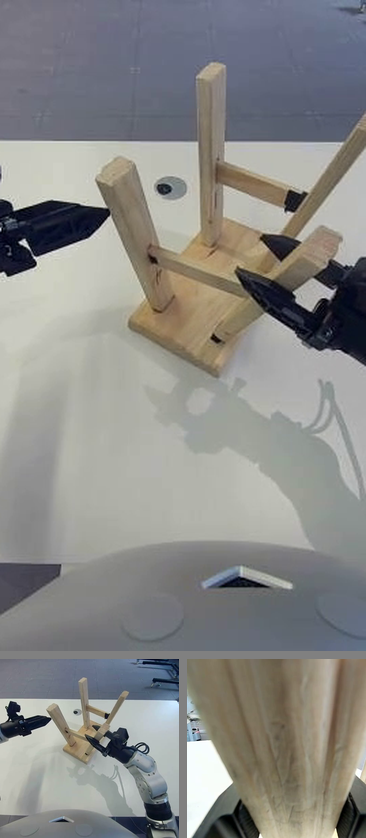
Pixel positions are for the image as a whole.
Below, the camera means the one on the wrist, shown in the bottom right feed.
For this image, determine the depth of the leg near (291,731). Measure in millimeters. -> 39
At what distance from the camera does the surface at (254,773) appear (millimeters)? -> 48
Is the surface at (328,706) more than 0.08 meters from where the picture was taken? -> nope
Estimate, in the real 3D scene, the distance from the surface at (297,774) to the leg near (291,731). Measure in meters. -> 0.017
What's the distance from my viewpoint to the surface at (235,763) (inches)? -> 1.9
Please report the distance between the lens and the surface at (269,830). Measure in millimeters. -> 64
